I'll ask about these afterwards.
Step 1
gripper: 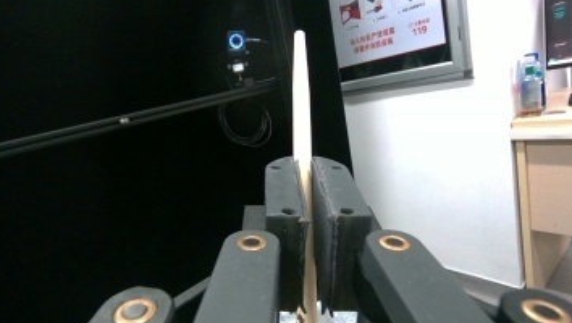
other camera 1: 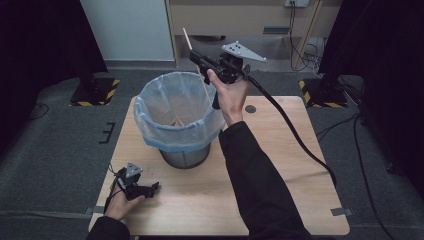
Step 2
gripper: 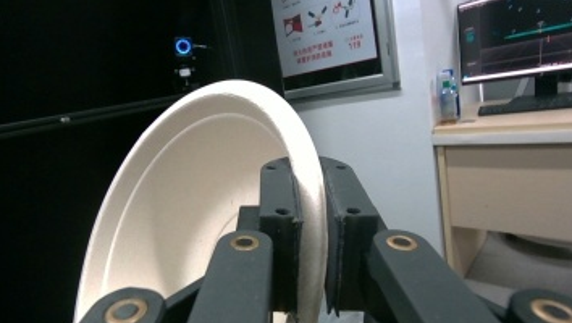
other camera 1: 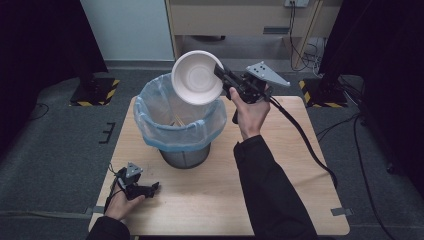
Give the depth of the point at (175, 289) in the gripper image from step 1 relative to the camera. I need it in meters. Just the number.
1.28
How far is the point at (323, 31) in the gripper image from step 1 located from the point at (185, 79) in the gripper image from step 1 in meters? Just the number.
0.60
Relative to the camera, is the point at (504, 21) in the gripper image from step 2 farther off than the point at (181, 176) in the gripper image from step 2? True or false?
true
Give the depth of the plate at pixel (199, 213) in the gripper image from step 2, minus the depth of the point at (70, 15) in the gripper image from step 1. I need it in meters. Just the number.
-0.84
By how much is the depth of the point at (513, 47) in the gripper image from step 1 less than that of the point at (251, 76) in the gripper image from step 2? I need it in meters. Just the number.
0.31
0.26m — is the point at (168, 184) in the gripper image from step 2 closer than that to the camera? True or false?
true
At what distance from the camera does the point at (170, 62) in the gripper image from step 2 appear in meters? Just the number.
1.38
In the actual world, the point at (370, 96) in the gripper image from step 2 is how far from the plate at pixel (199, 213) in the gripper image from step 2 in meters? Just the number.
1.37
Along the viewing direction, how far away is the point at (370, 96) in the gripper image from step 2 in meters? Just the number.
1.48
